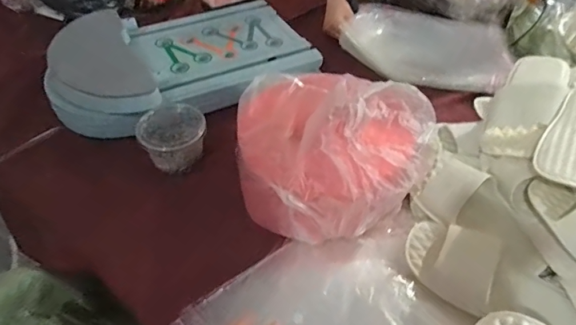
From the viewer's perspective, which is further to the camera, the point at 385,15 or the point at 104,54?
the point at 385,15

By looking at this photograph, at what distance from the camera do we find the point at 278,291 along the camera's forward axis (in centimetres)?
56.9

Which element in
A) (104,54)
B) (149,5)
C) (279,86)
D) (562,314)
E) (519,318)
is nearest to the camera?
(519,318)

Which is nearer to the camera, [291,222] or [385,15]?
[291,222]

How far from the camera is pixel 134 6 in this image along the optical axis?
110.7 cm

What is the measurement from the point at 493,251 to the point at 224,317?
14.03 inches

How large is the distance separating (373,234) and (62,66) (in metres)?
0.667

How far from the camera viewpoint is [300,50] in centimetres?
90.6

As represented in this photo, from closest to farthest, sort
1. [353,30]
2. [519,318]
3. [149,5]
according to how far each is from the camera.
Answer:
[519,318] → [353,30] → [149,5]

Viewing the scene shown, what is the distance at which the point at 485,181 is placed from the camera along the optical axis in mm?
613

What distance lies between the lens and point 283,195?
53.8 centimetres

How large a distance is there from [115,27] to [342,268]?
2.135 feet

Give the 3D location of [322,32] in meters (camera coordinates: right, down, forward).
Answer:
(0.087, -0.325, 1.074)

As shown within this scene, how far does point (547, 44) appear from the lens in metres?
1.030

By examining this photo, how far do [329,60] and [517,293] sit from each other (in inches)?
27.26

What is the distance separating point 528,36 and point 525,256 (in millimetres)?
715

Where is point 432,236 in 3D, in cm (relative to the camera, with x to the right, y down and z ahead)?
(20.7, 10.5, 61.0)

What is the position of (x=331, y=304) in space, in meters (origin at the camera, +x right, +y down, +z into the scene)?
(0.056, 0.184, 0.557)

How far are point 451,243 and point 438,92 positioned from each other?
1.349ft

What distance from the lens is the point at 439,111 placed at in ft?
2.726

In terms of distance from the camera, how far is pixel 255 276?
58.3 cm

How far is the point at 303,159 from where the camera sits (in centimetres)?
54.2

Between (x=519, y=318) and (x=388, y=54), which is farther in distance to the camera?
(x=388, y=54)
